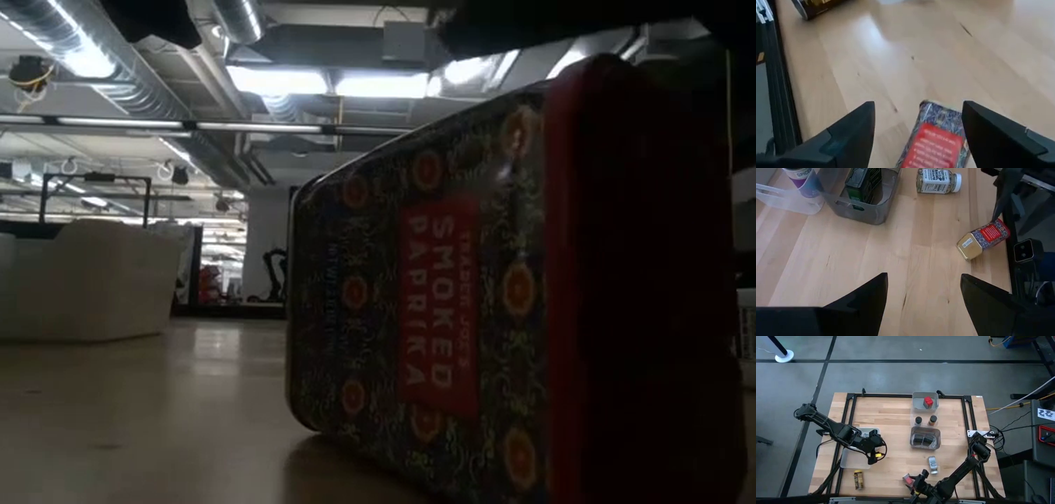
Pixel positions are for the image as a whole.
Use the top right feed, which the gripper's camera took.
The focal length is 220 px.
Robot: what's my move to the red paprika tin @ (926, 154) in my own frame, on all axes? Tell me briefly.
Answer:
The move is 0.5 centimeters right, 3.4 centimeters down and 0.9 centimeters forward.
